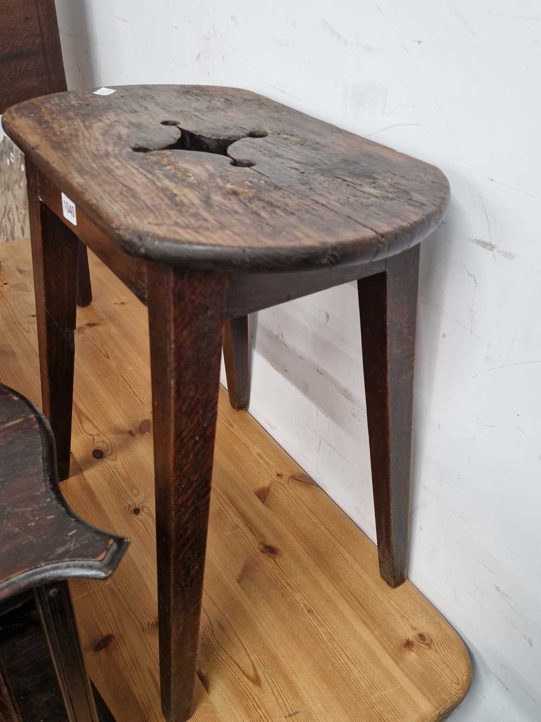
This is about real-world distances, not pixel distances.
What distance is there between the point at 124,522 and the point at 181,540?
1.56 feet

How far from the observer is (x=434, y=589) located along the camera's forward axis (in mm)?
1063

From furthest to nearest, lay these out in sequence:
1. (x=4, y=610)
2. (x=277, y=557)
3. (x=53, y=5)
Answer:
(x=53, y=5) > (x=277, y=557) > (x=4, y=610)

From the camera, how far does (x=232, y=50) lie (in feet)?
3.75

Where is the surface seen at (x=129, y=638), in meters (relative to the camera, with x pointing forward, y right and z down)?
(0.99, -0.21, 0.42)

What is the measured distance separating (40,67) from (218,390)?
131 centimetres

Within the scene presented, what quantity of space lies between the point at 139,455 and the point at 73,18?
1.25 metres

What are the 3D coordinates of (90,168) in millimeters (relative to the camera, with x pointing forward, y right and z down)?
(708, -194, -208)

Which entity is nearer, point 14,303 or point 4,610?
point 4,610

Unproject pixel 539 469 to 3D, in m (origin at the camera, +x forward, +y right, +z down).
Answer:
(0.81, 0.33, 0.13)

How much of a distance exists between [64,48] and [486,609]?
1849 millimetres

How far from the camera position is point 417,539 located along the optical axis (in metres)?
1.07

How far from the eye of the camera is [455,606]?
1.03m

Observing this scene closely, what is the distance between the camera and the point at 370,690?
0.95 metres

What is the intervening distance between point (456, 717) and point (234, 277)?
0.88m

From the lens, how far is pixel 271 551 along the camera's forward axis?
115cm

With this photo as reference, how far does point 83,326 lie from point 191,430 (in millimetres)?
1106

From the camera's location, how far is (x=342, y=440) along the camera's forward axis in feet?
3.86

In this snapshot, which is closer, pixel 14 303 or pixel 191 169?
pixel 191 169

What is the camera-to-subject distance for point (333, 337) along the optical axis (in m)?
1.11

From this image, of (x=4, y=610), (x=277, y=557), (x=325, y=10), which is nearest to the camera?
(x=4, y=610)

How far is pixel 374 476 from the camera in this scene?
979 mm
